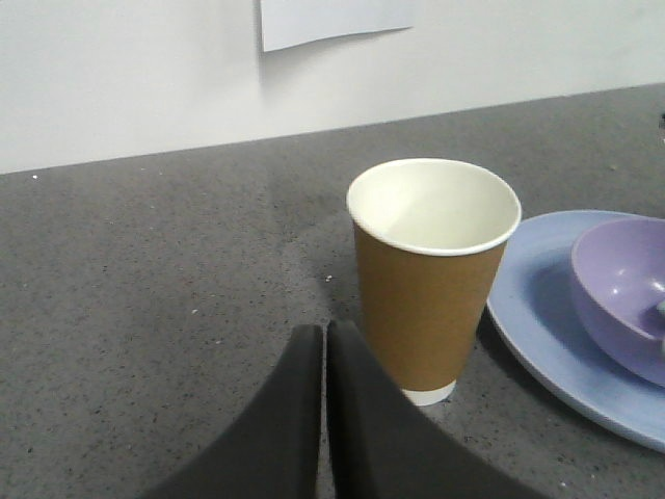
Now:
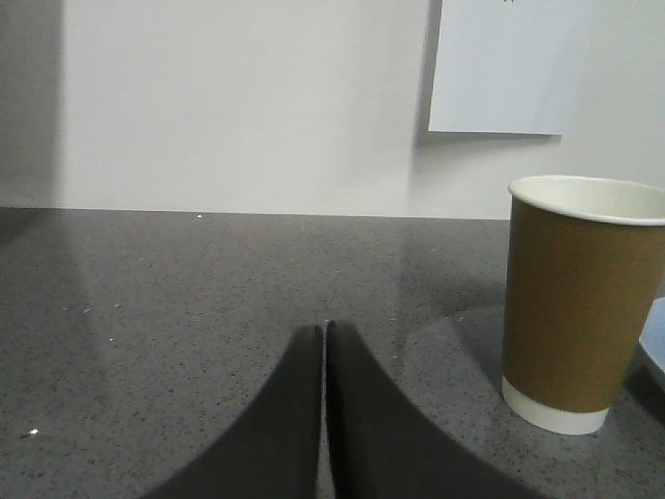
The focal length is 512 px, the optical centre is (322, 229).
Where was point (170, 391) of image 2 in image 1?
[29, 454]
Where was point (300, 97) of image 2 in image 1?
[124, 17]
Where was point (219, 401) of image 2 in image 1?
[84, 456]
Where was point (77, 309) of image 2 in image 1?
out of view
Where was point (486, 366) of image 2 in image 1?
hidden
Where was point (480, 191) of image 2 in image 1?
[346, 98]
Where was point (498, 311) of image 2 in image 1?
hidden
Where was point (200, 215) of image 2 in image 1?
[35, 175]
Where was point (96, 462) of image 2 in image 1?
out of view
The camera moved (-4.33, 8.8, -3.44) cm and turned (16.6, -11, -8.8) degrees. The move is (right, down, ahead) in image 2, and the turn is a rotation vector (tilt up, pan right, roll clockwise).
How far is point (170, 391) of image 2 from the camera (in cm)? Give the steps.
Same point in image 1: (29, 454)
Lens distortion: small
Corrected for the turn = (29, 454) rotated by (-16.6, 11, 8.8) degrees = (68, 579)
Disparity in y = 579 - 391 = 188 px
Pixels from centre = 579 - 229 = 350 px
Depth = (focal length * move down - pixels from centre * move ahead) / disparity = (512 * 8.8 - 350 * (-3.44)) / 188 = (4505.6 - (-1204)) / 188 = 5709.6 / 188 = 30.4 cm
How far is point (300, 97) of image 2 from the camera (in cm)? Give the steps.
Same point in image 1: (124, 17)
Lens distortion: small
Corrected for the turn = (124, 17) rotated by (-16.6, 11, 8.8) degrees = (260, 165)
Disparity in y = 165 - 97 = 68 px
Pixels from centre = 165 - 229 = -64 px
Depth = (focal length * move down - pixels from centre * move ahead) / disparity = (512 * 8.8 - (-64) * (-3.44)) / 68 = (4505.6 - 220.16) / 68 = 4285.44 / 68 = 63.0 cm
